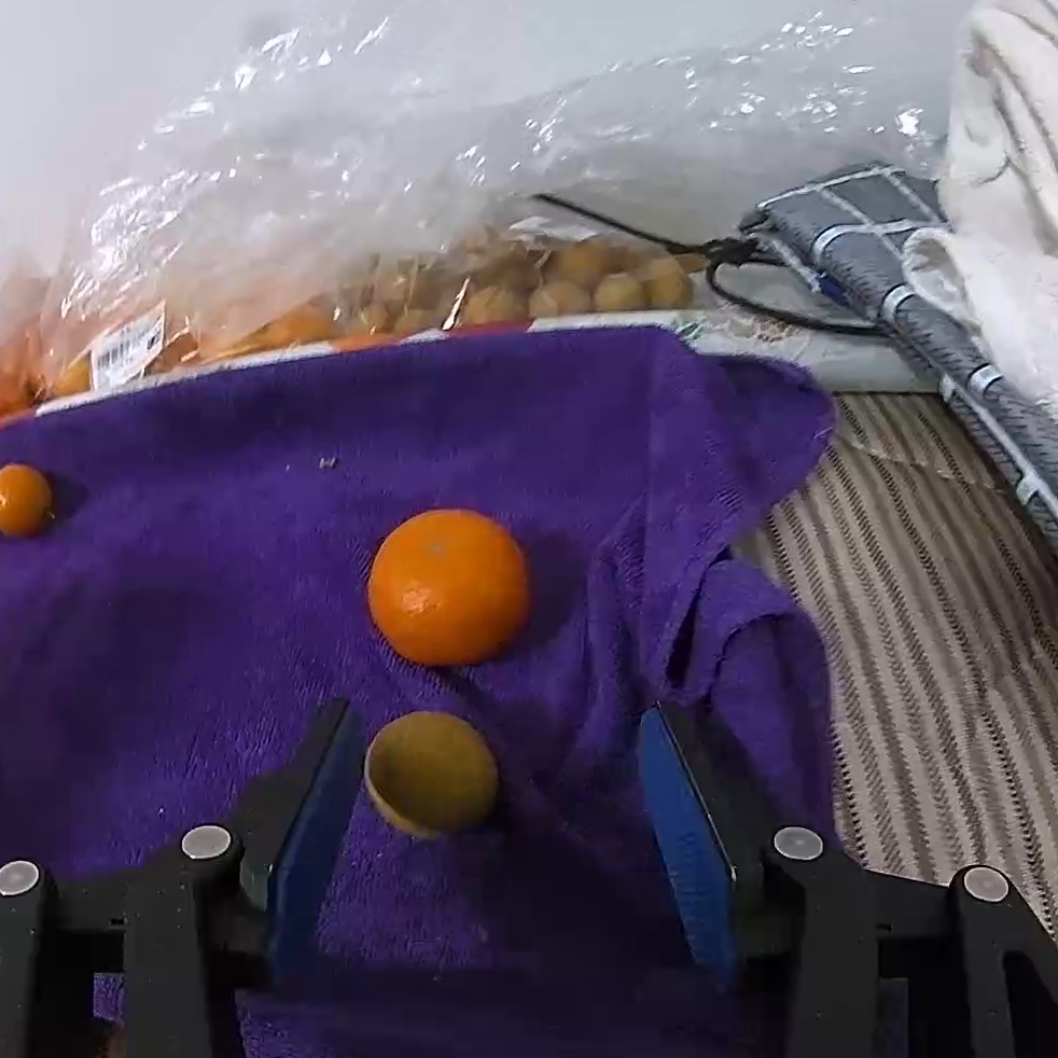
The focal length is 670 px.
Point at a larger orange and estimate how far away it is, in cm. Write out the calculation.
Position in the image: (448, 587)
Edge pixels: (369, 587), (528, 587)
Size in the image = 528 − 369 = 159 px
Real size ≈ 3.8 cm
Distance from the camera = focal length × real size / size in the image = 670 × 3.8 / 159 = 16.0 cm
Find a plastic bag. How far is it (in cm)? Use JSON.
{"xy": [335, 189], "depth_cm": 27.0}
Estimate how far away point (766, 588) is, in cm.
12.4
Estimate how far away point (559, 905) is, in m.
0.120
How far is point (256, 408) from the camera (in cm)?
23.3
